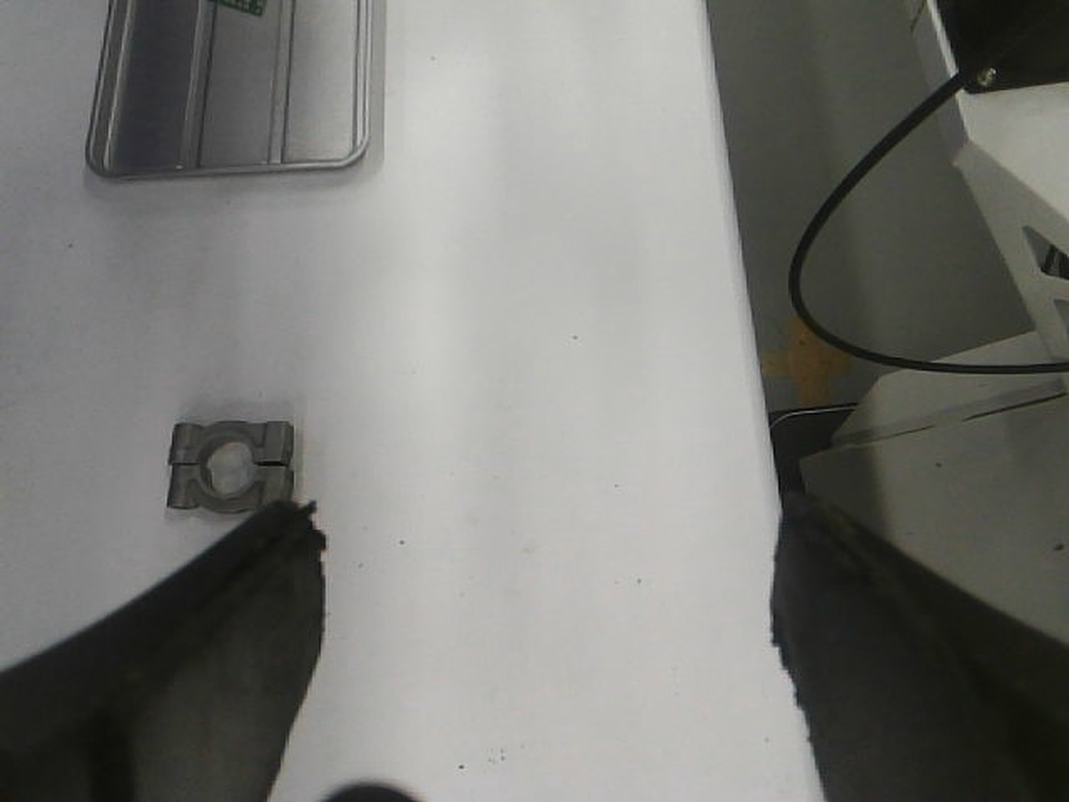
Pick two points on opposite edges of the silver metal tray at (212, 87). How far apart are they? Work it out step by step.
Real size ~ 14.2 cm
Opposite edges: (97, 88), (368, 88)
Apparent size = 368 - 97 = 271 px
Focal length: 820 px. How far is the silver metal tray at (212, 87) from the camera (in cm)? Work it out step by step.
Distance = focal length * real size / apparent size = 820 * 14.2 / 271 = 43.0 cm
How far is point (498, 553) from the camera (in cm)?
35.3
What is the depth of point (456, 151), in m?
0.420
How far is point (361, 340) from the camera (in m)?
0.389
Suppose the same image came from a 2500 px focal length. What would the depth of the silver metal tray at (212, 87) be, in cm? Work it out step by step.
Distance = focal length * real size / apparent size = 2500 * 14.2 / 271 = 131.0 cm
